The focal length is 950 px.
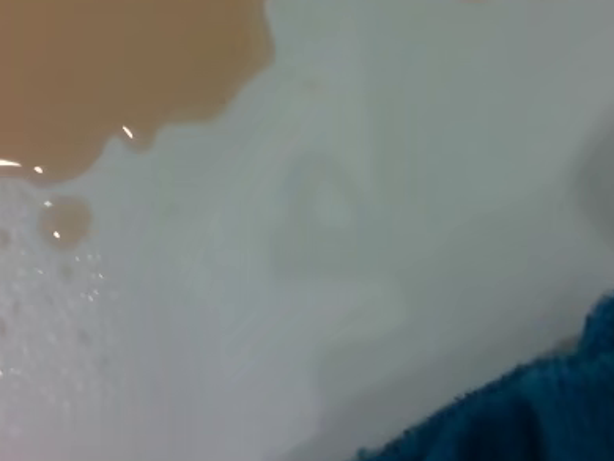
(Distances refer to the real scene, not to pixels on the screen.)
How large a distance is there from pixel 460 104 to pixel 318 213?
0.035m

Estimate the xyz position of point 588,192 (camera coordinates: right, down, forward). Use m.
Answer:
(0.055, -0.007, 0.184)

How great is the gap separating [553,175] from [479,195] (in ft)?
0.049

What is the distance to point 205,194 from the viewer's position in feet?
0.616

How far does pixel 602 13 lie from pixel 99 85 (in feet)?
0.326

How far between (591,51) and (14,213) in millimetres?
117

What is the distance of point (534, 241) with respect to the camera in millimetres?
185

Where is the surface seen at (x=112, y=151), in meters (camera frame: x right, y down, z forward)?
(-0.038, -0.016, 0.188)

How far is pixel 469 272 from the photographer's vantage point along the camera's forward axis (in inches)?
7.30

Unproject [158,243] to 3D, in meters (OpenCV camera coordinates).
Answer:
(-0.029, 0.002, 0.189)

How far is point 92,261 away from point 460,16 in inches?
3.42

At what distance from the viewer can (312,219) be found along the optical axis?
18.7 cm

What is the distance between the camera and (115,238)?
0.189m

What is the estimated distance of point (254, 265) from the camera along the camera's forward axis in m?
0.188

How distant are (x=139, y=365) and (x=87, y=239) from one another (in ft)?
0.088

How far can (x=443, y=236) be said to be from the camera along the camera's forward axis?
0.185m

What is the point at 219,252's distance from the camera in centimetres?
18.8

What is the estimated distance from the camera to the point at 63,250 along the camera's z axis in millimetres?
190
